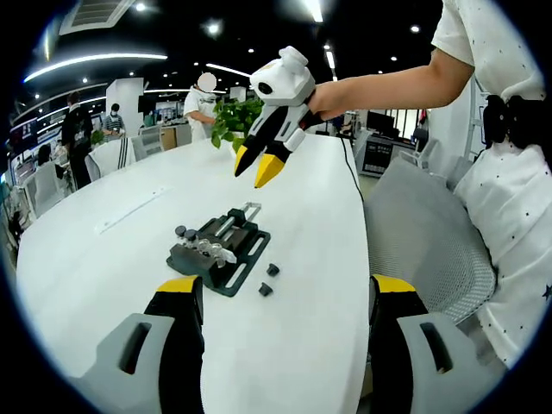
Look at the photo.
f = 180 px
the spot at column 235, row 248 depth (from camera)	0.273 m
camera depth of the spot at column 331, row 48	3.184 m
depth reading for the spot at column 256, row 227	0.339 m
